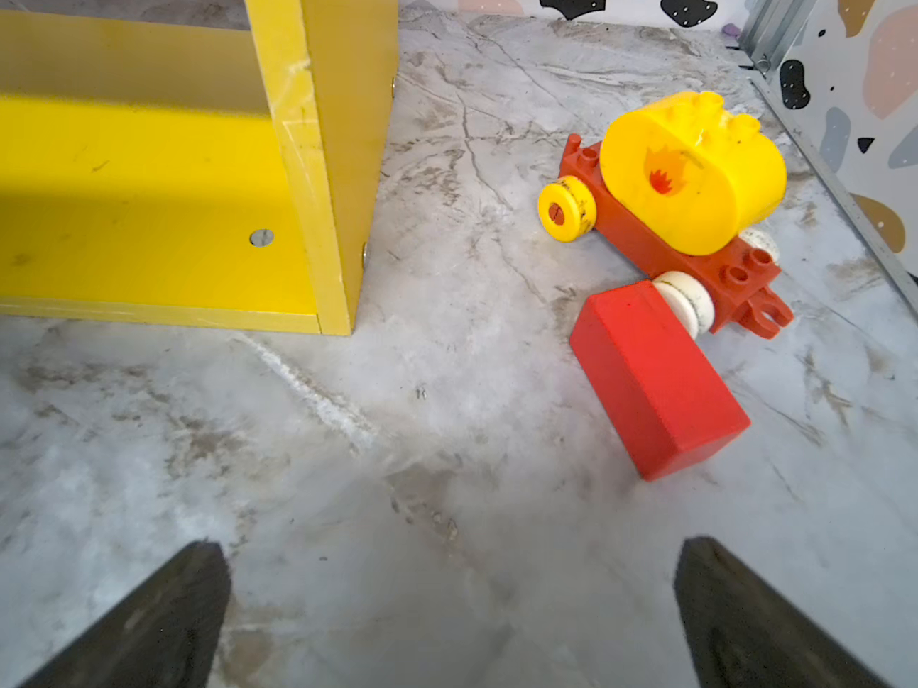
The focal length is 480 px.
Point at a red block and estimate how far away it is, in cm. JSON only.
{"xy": [674, 410], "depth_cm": 15.2}
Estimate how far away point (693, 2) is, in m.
0.402
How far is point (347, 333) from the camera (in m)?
0.190
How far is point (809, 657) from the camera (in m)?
0.065
